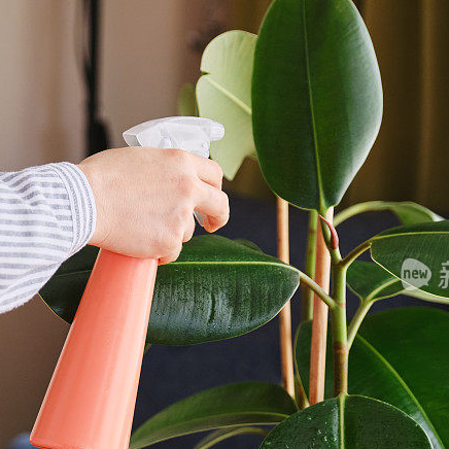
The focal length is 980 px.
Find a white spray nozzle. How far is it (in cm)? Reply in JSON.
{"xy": [177, 136], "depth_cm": 72.8}
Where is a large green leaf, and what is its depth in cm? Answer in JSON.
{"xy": [195, 290], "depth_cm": 74.7}
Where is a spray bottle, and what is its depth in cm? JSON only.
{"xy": [111, 333], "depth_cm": 68.1}
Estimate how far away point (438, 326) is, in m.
0.85
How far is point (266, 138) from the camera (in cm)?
74.7
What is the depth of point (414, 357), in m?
0.84
